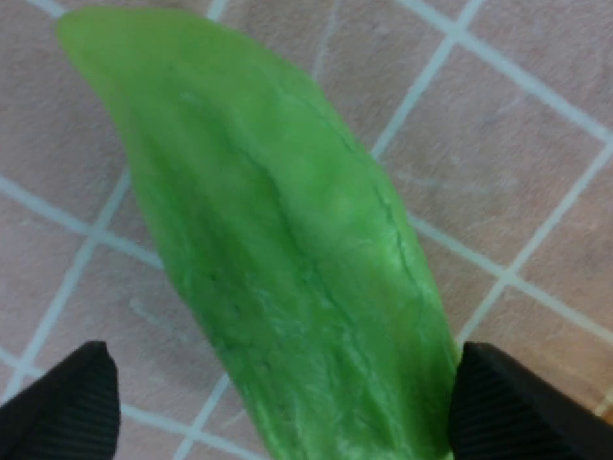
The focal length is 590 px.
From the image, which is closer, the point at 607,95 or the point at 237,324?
the point at 237,324

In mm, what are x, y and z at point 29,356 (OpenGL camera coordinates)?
(-71, -33, -148)

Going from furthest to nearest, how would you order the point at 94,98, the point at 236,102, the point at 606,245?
the point at 606,245 → the point at 94,98 → the point at 236,102

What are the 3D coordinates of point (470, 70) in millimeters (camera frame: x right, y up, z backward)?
(37, 36, -135)

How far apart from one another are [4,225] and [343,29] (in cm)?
9.0

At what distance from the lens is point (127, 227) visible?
0.456 ft

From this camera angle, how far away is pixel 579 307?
6.17 inches

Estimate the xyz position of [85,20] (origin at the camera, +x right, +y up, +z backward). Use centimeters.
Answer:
(-4.2, 4.0, -11.1)

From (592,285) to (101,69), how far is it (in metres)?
0.128

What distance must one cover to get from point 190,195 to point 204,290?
20 mm

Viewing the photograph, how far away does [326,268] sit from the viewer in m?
0.110

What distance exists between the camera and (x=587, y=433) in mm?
84

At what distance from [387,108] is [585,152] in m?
0.049

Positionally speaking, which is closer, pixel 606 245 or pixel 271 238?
pixel 271 238

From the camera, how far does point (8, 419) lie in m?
0.082

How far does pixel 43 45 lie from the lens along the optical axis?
12.5 centimetres

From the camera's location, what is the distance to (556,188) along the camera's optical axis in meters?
0.146

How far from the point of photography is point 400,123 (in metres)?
0.137

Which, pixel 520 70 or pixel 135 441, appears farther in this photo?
pixel 135 441

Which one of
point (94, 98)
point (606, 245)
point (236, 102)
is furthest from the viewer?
point (606, 245)

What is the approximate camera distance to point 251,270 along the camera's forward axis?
0.111 metres

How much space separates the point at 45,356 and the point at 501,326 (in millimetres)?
119

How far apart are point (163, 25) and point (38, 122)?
4.2cm
